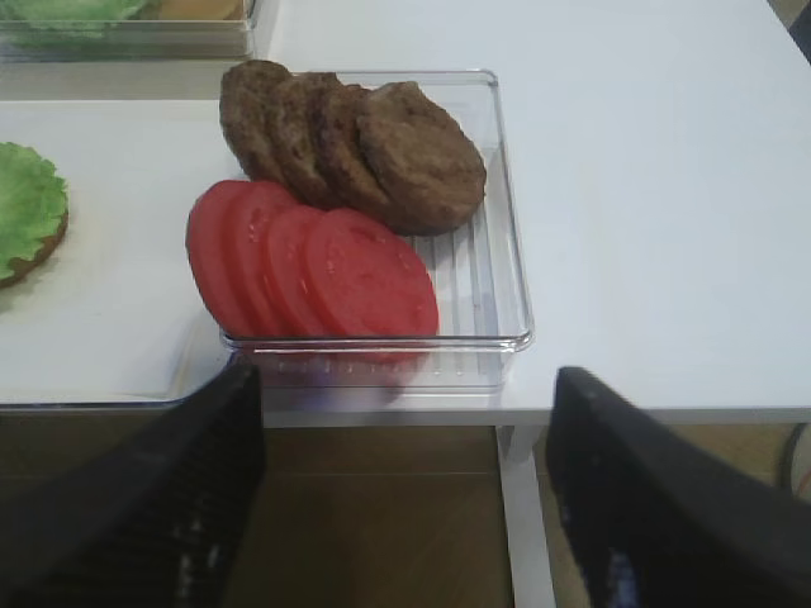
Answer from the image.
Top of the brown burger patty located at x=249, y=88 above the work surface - 8.2 cm
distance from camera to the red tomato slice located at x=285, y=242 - 27.7 cm
